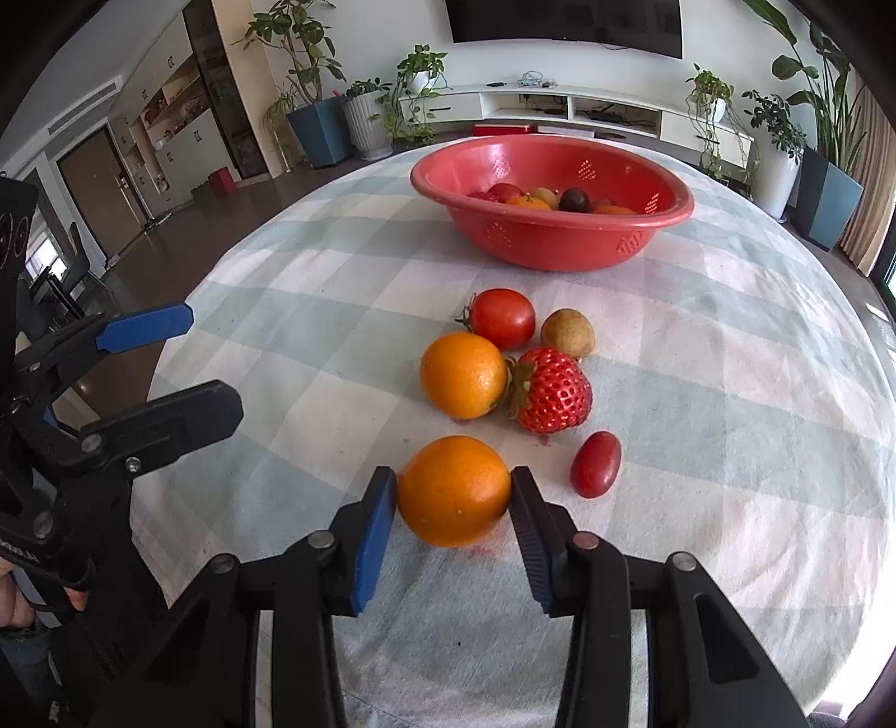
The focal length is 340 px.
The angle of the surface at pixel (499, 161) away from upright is 23 deg.
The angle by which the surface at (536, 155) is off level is 65 deg.
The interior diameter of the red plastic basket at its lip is 184 millimeters.
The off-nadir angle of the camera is 40 deg.
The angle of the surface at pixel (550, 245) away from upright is 26 deg.
